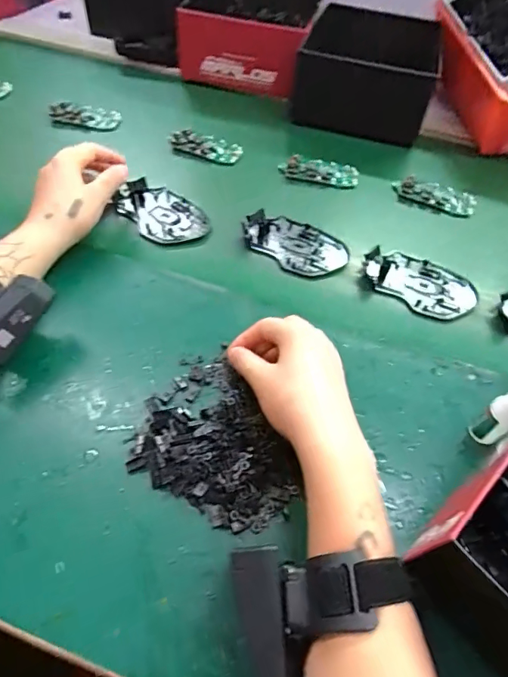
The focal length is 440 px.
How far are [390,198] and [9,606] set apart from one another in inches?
21.45

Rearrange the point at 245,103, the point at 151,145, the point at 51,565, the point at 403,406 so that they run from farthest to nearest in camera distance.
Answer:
1. the point at 245,103
2. the point at 151,145
3. the point at 403,406
4. the point at 51,565

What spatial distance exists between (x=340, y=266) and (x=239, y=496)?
26.4 centimetres

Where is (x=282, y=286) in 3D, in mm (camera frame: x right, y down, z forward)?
(29, -52, 446)

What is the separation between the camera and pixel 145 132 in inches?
24.34

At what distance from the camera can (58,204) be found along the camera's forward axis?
40.6cm

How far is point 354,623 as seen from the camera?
215 mm

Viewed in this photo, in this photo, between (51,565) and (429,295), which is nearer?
(51,565)

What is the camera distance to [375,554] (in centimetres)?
23.3

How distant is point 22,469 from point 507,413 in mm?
351

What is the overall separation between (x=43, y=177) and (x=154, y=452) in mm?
281

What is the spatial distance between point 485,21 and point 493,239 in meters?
0.384

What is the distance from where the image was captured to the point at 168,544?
0.297m

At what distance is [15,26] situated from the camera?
813 mm

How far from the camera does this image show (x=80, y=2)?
821 mm

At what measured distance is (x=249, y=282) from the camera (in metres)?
0.449

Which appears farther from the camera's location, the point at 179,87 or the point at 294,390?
the point at 179,87

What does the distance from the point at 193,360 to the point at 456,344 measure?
243 mm

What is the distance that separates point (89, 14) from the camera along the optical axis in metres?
0.795

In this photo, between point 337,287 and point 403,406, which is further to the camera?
point 337,287

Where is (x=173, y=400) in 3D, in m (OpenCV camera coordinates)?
(-0.064, 0.050, 0.354)

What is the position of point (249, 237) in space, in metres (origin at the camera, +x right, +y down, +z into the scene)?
(-0.005, -0.109, 0.479)

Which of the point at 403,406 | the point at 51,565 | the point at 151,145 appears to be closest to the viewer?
the point at 51,565
